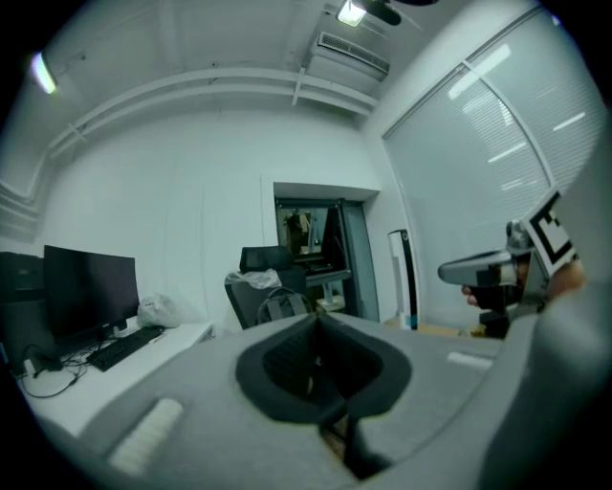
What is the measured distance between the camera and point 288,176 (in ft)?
4.183

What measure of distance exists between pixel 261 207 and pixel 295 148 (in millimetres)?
774

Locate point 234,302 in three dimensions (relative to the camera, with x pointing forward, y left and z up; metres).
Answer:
(0.719, 0.424, -0.337)

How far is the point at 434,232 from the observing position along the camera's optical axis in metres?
1.103

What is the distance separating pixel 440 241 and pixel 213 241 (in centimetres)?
194.3

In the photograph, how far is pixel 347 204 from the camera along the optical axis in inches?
73.70

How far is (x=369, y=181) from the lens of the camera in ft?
5.225

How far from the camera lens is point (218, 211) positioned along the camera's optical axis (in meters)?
1.054

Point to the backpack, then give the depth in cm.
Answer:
(278, 302), 67.9 cm

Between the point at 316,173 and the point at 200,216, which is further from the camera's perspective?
the point at 316,173

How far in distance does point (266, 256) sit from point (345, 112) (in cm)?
247.7

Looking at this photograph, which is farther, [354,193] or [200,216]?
[354,193]

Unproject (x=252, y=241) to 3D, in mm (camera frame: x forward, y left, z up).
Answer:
(1093, 455, 10)

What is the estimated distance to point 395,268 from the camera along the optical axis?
3.478 ft

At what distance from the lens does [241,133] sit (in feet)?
4.000

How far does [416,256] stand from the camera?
1.301m

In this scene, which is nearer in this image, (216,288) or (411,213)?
(216,288)

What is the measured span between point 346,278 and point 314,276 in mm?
384
